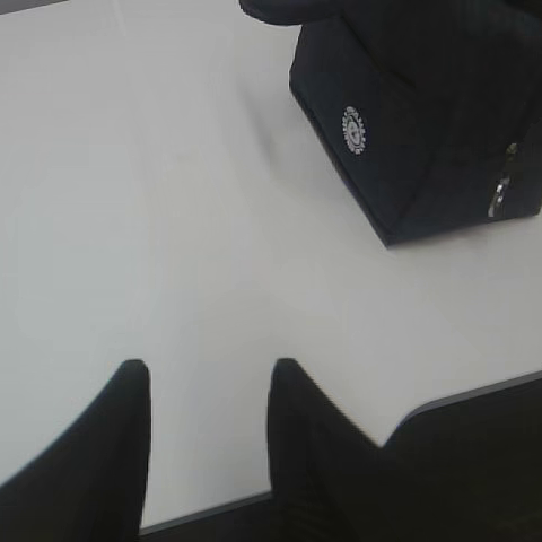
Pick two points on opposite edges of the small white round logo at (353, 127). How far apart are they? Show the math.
Real span ~ 3.7 cm
Endpoints: (351, 106), (356, 155)
Apparent span = sqrt((356 - 351)**2 + (155 - 106)**2) = 49 px
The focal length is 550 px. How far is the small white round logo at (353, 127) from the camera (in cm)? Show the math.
Depth = focal length * real span / apparent span = 550 * 3.7 / 49 = 41.5 cm
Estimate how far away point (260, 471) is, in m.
0.329
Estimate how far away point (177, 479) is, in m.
0.329
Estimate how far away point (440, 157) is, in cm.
35.0
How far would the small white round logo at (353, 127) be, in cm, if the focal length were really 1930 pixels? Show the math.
Depth = focal length * real span / apparent span = 1930 * 3.7 / 49 = 145.7 cm
